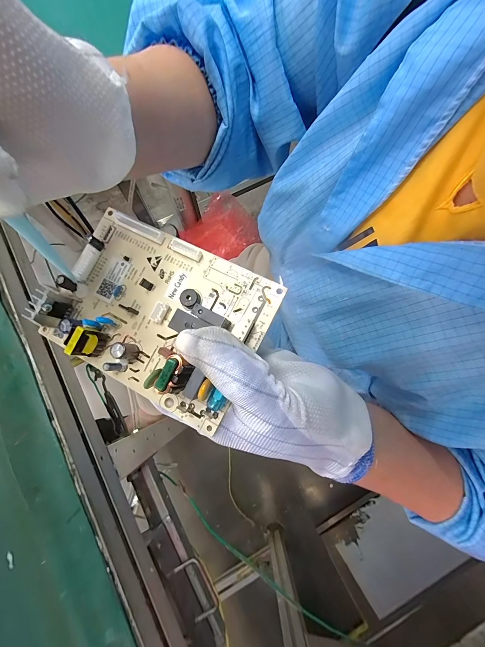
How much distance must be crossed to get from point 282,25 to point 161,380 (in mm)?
261

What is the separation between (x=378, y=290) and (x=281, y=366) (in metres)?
0.081

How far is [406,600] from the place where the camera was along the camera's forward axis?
1.743 ft

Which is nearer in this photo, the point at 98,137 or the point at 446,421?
the point at 98,137

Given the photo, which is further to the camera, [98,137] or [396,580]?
[396,580]

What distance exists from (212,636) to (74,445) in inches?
11.92

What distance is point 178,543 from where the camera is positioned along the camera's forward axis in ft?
1.175

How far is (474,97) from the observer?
13.7cm

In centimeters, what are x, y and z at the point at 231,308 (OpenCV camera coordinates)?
(-0.7, -0.9, 17.1)

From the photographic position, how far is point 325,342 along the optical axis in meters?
0.233

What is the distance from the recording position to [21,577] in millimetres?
230

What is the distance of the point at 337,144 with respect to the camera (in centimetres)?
19.5

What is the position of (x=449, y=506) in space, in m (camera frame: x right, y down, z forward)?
(0.165, 0.146, 0.218)

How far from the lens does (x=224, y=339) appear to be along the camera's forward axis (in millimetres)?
140

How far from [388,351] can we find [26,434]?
31.2cm

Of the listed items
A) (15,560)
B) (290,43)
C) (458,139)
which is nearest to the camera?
(458,139)

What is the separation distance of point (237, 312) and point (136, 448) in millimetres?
288

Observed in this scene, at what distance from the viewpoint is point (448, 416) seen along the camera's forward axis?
192mm

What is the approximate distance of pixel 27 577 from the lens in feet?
0.752

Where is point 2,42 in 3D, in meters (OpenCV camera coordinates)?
(-0.075, -0.088, 0.086)

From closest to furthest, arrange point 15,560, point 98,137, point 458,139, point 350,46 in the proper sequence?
point 98,137 < point 458,139 < point 350,46 < point 15,560

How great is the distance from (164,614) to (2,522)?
6.69 inches

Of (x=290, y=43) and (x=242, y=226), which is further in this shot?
(x=242, y=226)
